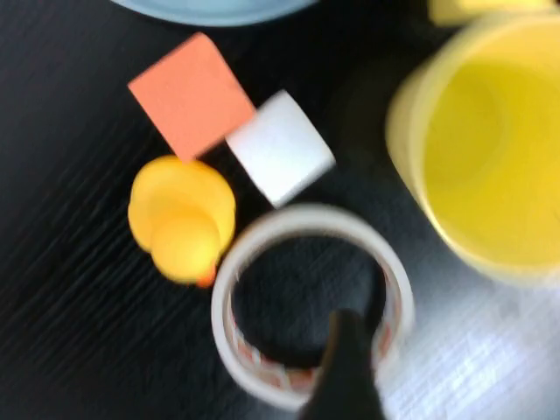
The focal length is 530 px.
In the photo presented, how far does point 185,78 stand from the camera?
0.693 ft

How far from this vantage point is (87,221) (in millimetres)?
244

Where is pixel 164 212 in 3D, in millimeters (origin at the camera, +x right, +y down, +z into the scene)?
(-49, -1, 222)

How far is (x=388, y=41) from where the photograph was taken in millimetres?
238

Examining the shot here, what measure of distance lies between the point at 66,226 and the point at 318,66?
13.5cm

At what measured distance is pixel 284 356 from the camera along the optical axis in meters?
0.257

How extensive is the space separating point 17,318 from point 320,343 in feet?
0.466

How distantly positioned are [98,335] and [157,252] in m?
0.068

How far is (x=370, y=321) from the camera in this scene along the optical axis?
0.257 m

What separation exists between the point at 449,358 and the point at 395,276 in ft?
0.179

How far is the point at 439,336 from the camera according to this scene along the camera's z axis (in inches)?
10.16

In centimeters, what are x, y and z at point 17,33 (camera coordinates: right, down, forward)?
(-11.5, -7.9, 23.3)

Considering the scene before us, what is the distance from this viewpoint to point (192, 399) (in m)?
0.258

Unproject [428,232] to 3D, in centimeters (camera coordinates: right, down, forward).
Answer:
(6.9, 0.8, 25.1)

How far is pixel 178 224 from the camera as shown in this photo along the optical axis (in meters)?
0.216

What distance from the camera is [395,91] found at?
0.792ft

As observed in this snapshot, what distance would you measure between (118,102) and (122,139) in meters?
0.016

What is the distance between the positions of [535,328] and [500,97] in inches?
4.41
